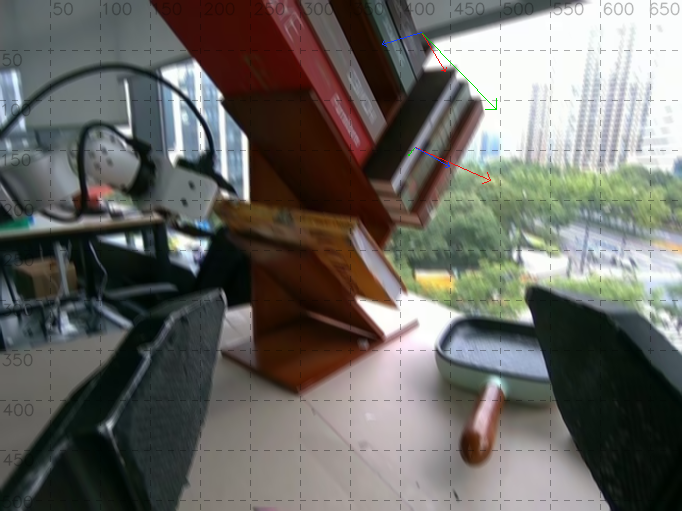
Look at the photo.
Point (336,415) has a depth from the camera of 0.457 meters.
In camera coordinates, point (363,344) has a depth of 0.606 meters.
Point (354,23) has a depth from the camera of 0.466 meters.
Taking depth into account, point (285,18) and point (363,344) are 0.422 meters apart.
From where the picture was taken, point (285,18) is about 0.367 meters away.
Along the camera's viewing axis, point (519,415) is 0.448 meters out.
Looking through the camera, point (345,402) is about 0.481 meters away.
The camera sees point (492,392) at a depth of 0.425 meters.
